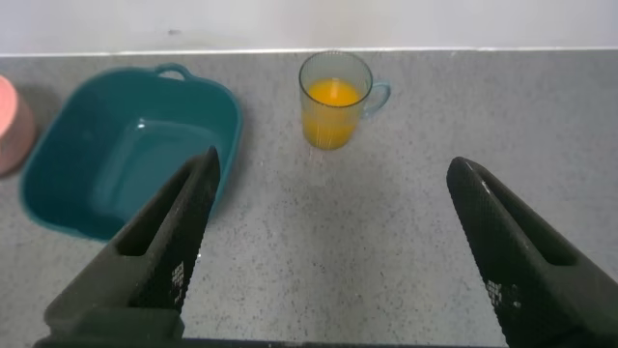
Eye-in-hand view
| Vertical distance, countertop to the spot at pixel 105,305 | 31.4 centimetres. |
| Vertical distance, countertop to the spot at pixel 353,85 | 8.3 centimetres. |
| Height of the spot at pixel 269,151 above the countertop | 0.0 centimetres. |
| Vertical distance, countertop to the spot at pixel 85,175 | 2.7 centimetres. |
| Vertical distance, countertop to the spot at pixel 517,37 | 1.9 centimetres. |
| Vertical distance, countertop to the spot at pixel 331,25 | 4.4 centimetres. |
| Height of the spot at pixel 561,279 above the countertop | 31.0 centimetres. |
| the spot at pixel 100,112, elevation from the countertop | 5.2 centimetres. |
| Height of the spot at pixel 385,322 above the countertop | 0.0 centimetres. |
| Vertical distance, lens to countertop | 38.4 centimetres. |
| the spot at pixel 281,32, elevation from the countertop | 3.3 centimetres. |
